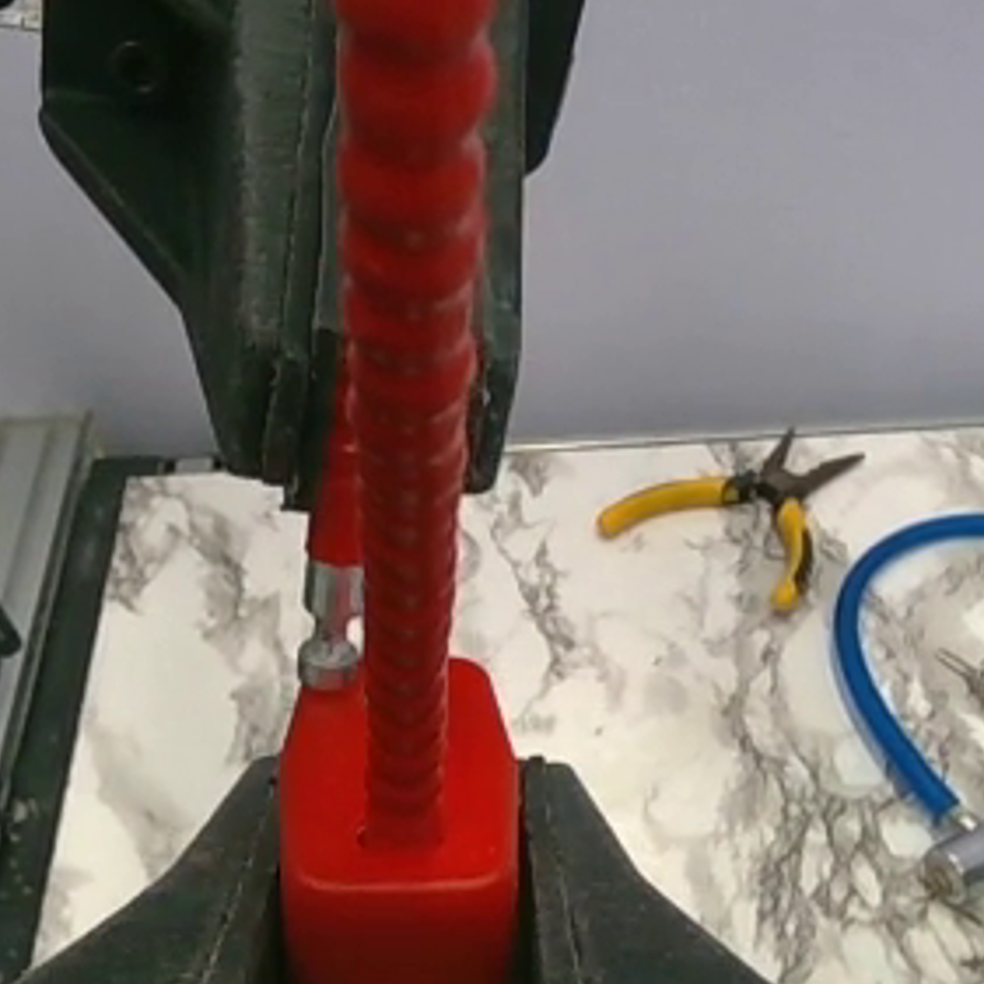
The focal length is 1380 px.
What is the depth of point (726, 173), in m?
0.746
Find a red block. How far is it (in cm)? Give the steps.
Location: (400, 933)
Edge pixels: (285, 917), (513, 917)
Size in pixels = 513 - 285 = 228 px
True size: about 1.7 cm
Distance = focal length * true size / size in pixels = 1380 * 1.7 / 228 = 10.3 cm
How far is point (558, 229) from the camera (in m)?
0.760
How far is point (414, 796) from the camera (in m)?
0.100
